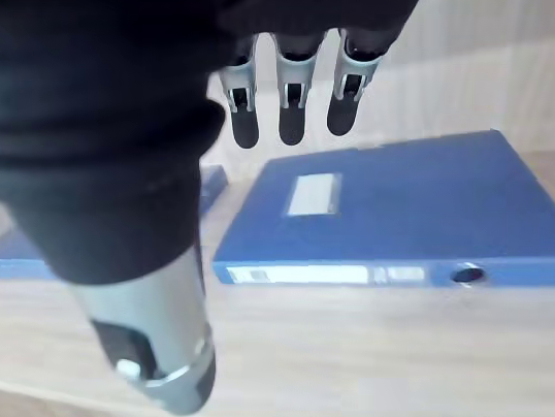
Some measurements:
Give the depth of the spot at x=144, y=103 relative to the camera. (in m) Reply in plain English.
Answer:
In this image, the depth of the spot at x=144, y=103 is roughly 0.044 m.
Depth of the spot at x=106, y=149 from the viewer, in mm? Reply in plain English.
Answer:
The spot at x=106, y=149 has a depth from the camera of 42 mm.
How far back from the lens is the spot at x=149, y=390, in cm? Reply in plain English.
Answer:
The distance from the camera to the spot at x=149, y=390 is 6.6 cm.
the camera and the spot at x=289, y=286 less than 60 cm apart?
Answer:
Yes
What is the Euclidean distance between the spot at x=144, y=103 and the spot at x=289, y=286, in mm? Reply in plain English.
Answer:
The spot at x=144, y=103 and the spot at x=289, y=286 are 238 mm apart.
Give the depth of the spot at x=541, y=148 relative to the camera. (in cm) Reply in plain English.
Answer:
The estimated depth of the spot at x=541, y=148 from the camera is 37.5 cm.
